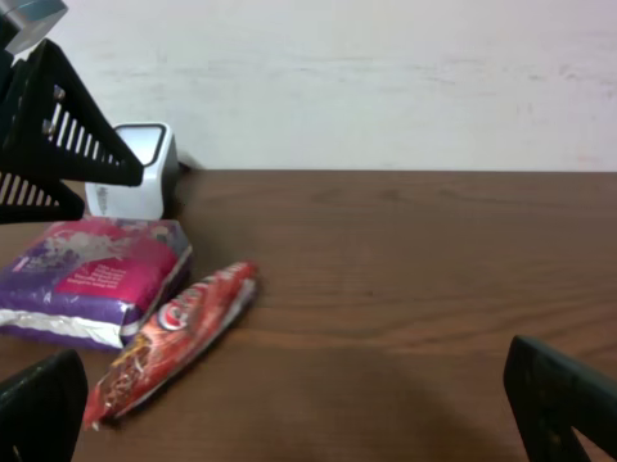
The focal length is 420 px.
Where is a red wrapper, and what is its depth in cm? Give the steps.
Location: (178, 333)
Edge pixels: (148, 321), (184, 364)
Size in pixels = √((184 - 148)² + (364 - 321)²) = 56 px
Physical size ≈ 3.9 cm
Depth = focal length × physical size / size in pixels = 420 × 3.9 / 56 = 29.2 cm
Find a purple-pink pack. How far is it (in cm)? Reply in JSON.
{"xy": [103, 268], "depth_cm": 31.3}
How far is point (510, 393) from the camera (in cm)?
9.4
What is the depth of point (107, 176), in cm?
20.8
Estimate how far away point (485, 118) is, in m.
0.55
